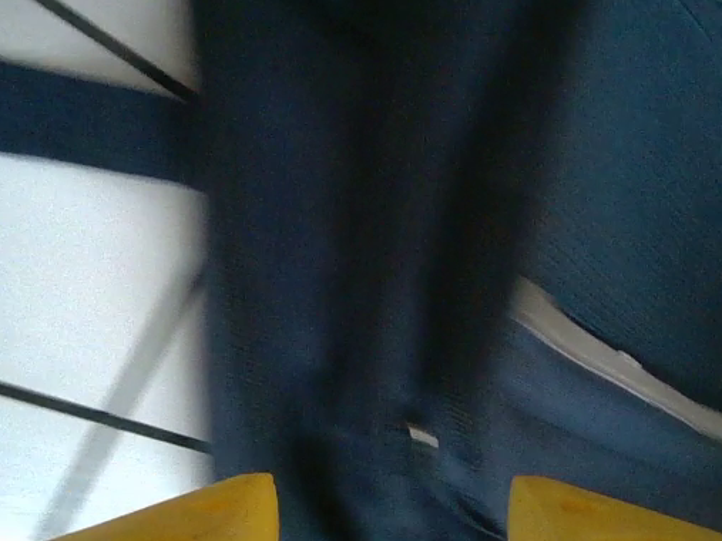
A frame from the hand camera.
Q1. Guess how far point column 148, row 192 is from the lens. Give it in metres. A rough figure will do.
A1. 0.17 metres

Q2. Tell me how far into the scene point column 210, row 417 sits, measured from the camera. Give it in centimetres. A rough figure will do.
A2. 19 centimetres

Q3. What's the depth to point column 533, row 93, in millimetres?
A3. 188 millimetres

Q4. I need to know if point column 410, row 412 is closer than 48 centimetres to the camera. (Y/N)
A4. Y

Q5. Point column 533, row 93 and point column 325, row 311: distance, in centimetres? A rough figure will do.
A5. 10 centimetres

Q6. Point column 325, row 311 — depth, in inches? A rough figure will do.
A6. 8 inches

